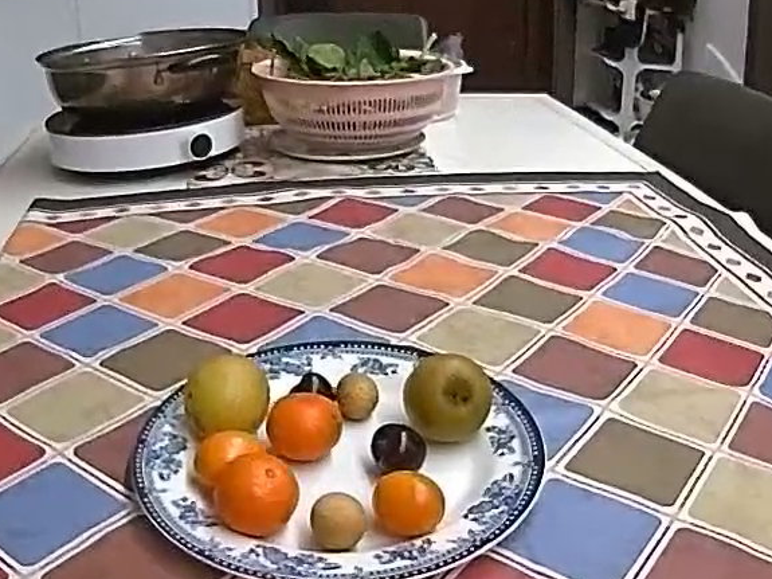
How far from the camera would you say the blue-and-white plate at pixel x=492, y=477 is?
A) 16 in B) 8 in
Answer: A
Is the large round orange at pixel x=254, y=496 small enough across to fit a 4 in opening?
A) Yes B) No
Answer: A
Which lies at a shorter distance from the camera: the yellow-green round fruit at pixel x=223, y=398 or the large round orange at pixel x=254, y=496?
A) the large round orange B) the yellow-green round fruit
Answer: A
